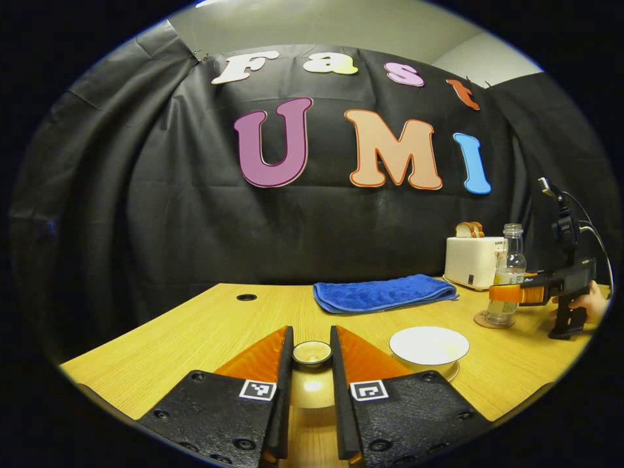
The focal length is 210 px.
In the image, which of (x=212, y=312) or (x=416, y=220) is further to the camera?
(x=416, y=220)

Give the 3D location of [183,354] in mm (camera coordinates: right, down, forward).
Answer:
(-172, 182, 194)

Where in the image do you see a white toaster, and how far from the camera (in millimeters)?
[472, 261], 446 millimeters

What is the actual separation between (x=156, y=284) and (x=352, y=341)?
0.68 meters

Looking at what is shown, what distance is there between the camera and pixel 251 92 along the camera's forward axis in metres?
0.61

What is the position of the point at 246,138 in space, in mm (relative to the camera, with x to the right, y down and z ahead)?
(-218, -360, 601)

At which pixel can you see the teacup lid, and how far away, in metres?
[312, 353], 0.114 metres

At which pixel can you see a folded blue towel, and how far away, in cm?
(381, 292), 43.8 cm

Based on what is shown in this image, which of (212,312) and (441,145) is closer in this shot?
(212,312)

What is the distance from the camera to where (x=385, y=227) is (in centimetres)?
62.2

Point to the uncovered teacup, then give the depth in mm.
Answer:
(428, 346), 157 mm

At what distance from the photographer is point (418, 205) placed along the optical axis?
0.61m

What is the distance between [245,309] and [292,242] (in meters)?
0.29

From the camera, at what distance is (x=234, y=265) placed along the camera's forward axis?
2.076 ft

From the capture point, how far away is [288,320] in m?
0.36

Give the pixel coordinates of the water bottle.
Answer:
[507,273]

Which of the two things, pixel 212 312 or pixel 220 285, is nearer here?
pixel 212 312

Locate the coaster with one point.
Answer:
(492, 320)

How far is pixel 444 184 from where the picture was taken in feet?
1.99

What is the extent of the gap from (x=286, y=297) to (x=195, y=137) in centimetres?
66.9

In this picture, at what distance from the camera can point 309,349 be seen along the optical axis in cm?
11.8

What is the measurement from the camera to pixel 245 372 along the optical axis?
8.1 centimetres

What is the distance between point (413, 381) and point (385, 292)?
405mm
